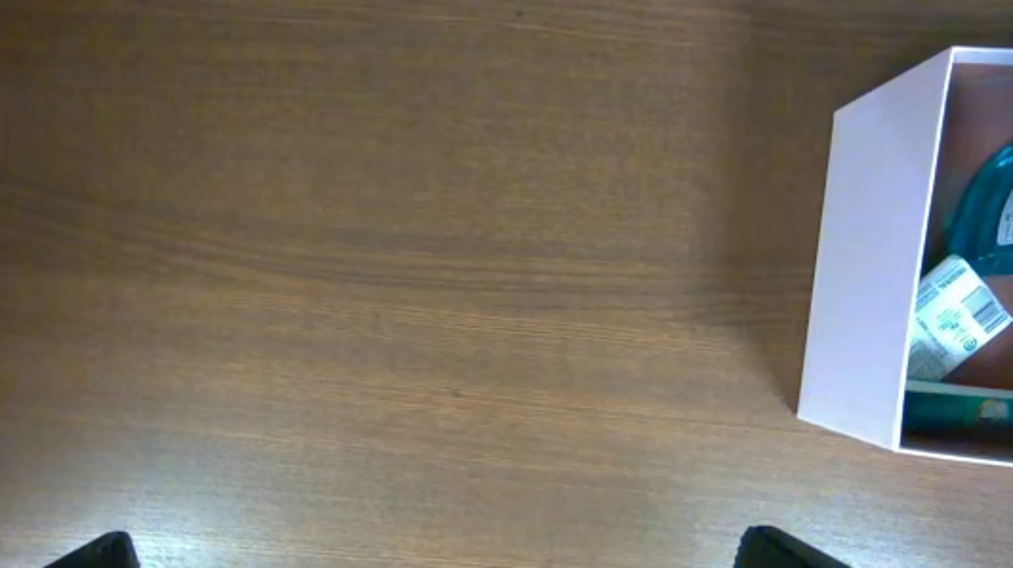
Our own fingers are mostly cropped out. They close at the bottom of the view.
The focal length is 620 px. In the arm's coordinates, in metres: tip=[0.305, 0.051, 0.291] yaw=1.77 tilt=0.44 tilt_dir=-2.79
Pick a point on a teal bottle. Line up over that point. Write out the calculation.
Teal bottle: pixel (1002, 227)
Where the gripper would land: (479, 387)
Offset right in the image ~ 0.283 m
Offset up in the image ~ 0.095 m
Image right, in the arm's axes = (cos(yaw), sin(yaw)) = (cos(1.77), sin(1.77)) = (-0.198, 0.980)
Image up, in the arm's axes = (-sin(yaw), cos(yaw)) = (-0.980, -0.198)
Move = offset right * image right + offset up * image up = 0.283 * (-0.198, 0.980) + 0.095 * (-0.980, -0.198) = (-0.149, 0.259) m
New position = tip + move = (0.305, 0.051) + (-0.149, 0.259) = (0.156, 0.310) m
Length of the move = sqrt((-0.149)**2 + 0.259**2) = 0.299 m
Lined up already (within 0.02 m)? 0.299 >= 0.02, so no
